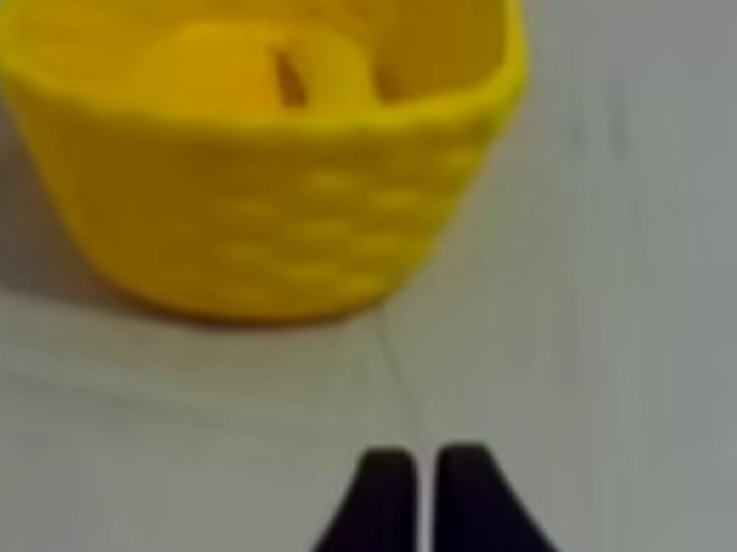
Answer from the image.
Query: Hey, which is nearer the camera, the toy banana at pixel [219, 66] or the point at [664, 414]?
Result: The point at [664, 414].
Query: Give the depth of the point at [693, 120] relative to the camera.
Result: 58.0 cm.
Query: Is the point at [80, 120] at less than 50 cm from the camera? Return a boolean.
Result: True
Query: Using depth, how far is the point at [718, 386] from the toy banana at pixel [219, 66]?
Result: 28.3 cm.
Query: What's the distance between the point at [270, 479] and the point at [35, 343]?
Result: 11.4 cm.
